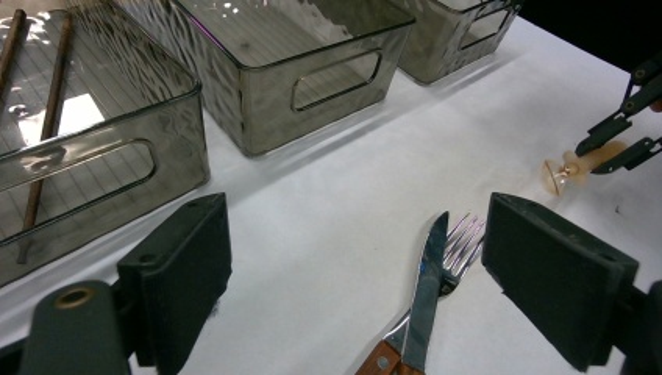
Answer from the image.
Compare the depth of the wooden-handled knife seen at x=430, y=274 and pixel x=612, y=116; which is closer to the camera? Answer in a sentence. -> Of the wooden-handled knife seen at x=430, y=274 and pixel x=612, y=116, the camera is closer to the wooden-handled knife seen at x=430, y=274.
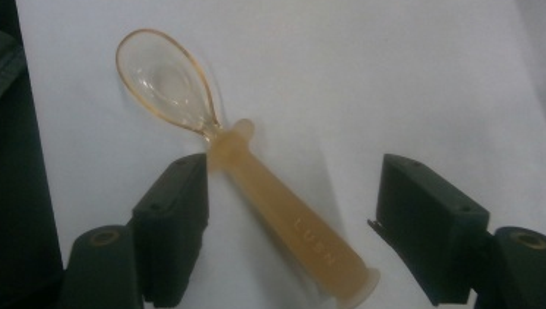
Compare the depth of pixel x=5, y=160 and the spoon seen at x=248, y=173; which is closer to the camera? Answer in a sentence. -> Of pixel x=5, y=160 and the spoon seen at x=248, y=173, the camera is closer to the spoon seen at x=248, y=173.
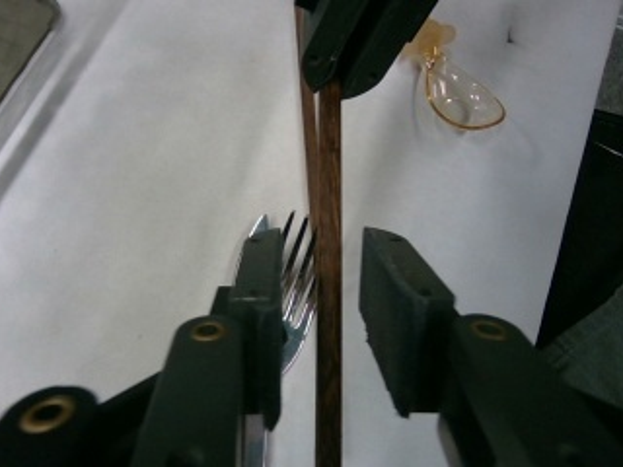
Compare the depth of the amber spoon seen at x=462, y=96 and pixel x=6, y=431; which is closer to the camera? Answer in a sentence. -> Of the amber spoon seen at x=462, y=96 and pixel x=6, y=431, the camera is closer to pixel x=6, y=431.
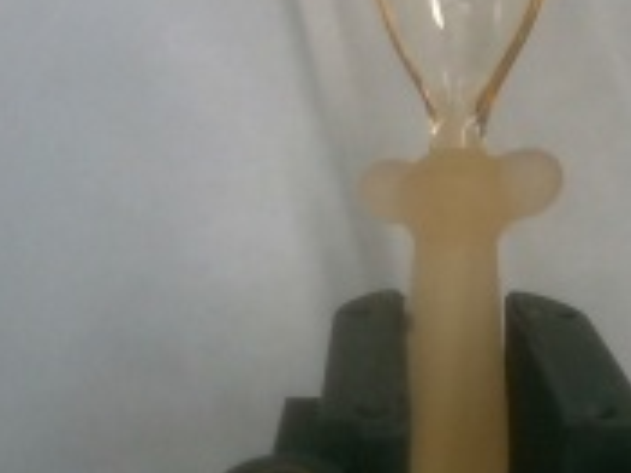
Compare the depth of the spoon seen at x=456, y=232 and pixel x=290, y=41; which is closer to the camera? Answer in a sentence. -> Of the spoon seen at x=456, y=232 and pixel x=290, y=41, the camera is closer to the spoon seen at x=456, y=232.
